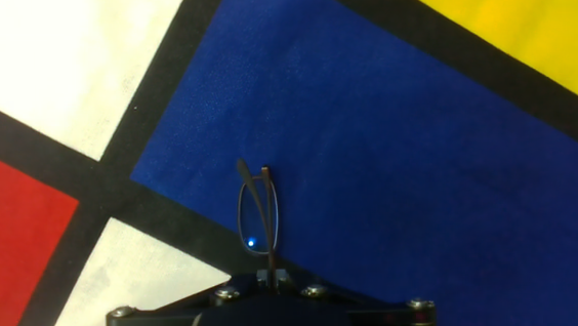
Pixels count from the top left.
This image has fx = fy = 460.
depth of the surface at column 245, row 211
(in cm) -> I'd estimate 29.3 cm.
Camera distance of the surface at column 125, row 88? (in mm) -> It's roughly 280 mm from the lens.
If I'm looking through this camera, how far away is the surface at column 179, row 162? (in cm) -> About 28.7 cm.
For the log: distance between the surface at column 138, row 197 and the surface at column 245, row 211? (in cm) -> 6.7 cm or so.
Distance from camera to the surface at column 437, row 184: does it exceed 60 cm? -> no
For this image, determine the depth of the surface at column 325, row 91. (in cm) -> Looks like 29.1 cm.
